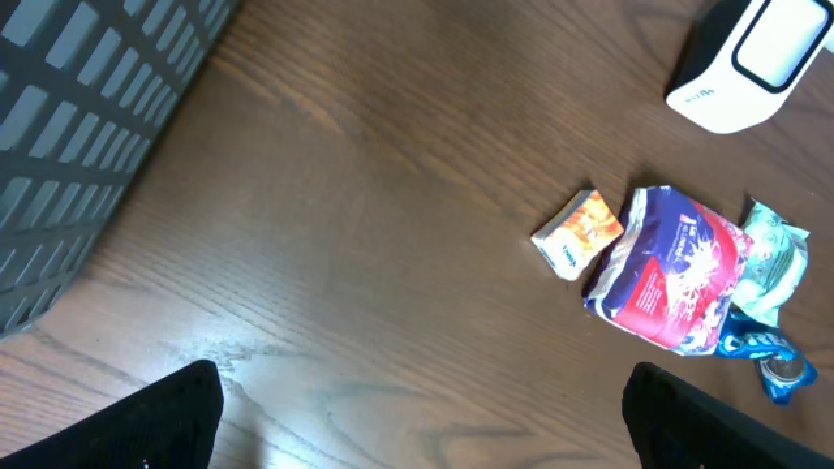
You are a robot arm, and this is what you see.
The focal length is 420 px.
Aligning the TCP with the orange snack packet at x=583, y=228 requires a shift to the right.
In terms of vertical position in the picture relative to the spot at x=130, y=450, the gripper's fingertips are further up.
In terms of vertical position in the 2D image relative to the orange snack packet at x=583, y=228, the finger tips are further down.
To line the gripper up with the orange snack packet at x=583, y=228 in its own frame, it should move 5.8 in to the right and 3.6 in down.
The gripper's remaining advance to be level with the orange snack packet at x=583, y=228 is 10.9 in.
